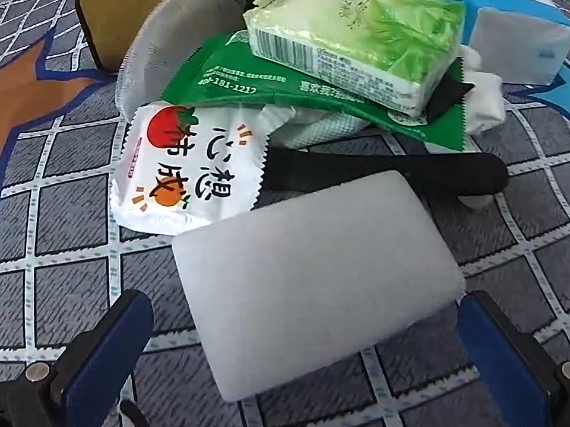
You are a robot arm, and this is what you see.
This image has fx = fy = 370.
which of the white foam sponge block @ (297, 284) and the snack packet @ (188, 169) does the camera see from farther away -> The snack packet.
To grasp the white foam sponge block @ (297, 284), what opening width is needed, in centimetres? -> 4.9 cm.
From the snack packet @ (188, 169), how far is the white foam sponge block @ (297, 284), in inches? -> 2.5 in.
